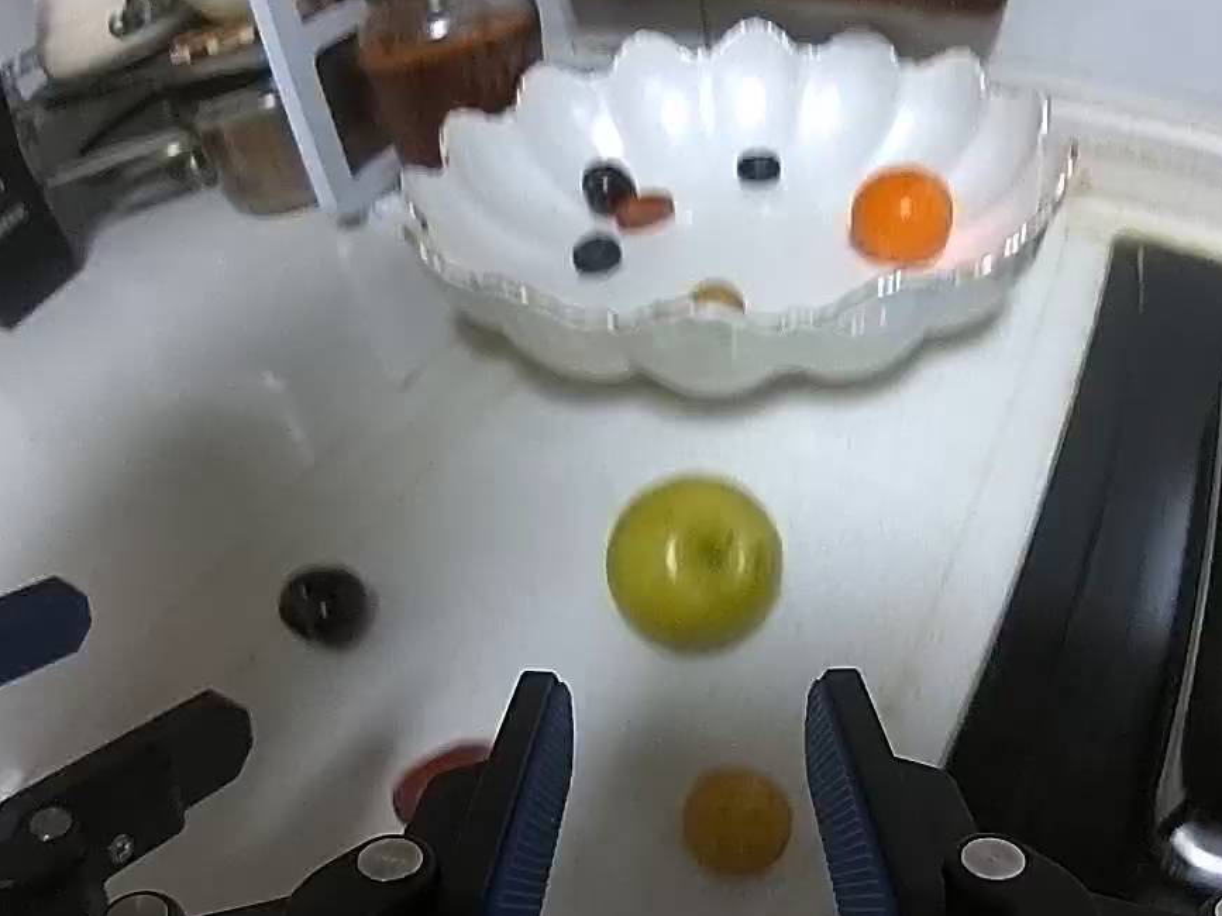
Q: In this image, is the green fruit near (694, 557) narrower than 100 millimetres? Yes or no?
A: yes
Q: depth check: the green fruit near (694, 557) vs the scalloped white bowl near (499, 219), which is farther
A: the scalloped white bowl
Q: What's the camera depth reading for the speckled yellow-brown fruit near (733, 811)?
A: 190 millimetres
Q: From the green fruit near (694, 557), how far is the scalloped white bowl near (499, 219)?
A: 240 millimetres
